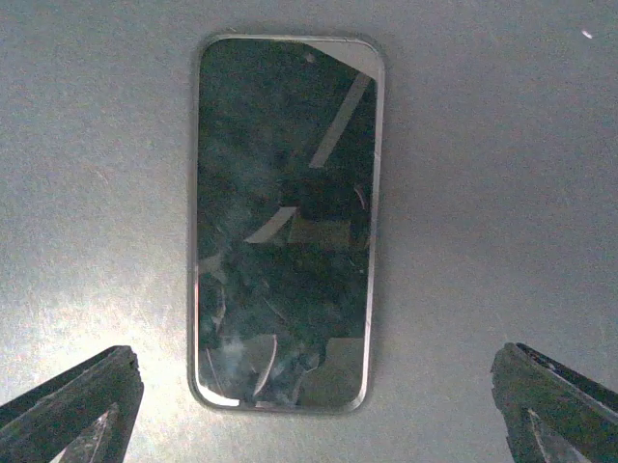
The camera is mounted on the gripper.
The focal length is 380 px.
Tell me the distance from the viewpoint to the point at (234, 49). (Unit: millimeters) It's about 150mm away.
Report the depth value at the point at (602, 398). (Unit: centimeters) I'd say 6.4cm.
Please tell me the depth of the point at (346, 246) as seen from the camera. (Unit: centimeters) Looks like 15.7cm.
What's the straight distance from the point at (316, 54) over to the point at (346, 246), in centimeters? Approximately 7.8cm.
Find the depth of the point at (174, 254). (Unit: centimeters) The point at (174, 254) sits about 16.1cm away.
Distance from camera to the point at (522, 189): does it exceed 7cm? yes
